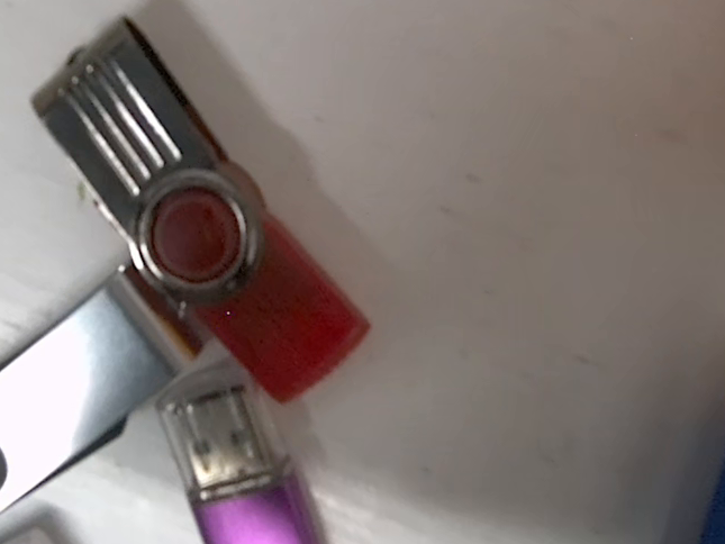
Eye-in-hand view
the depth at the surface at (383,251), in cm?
11.5 cm.
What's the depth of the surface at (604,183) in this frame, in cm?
It's roughly 11.5 cm from the lens.
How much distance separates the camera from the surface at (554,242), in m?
About 0.117 m.
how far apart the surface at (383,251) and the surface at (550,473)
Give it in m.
I get 0.041 m.
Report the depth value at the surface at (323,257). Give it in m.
The camera is 0.115 m from the surface at (323,257).
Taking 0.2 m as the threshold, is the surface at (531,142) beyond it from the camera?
no
